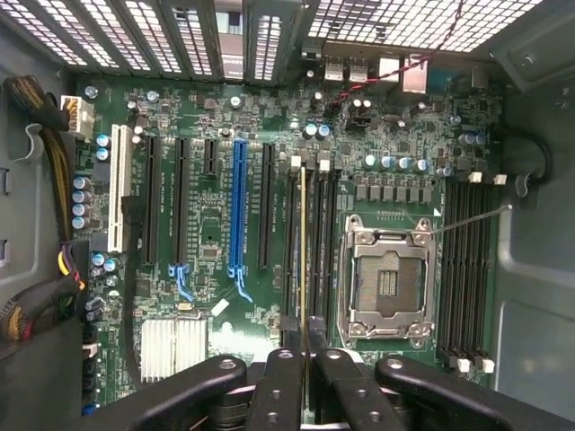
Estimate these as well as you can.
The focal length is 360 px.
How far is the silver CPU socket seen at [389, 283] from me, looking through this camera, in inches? 10.8
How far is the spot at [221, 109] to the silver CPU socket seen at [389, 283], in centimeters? 18.2
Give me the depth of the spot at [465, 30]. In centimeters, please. 21.0
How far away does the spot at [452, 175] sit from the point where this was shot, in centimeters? 26.8
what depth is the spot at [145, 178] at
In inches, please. 9.6
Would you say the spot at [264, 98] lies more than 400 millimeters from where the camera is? No.
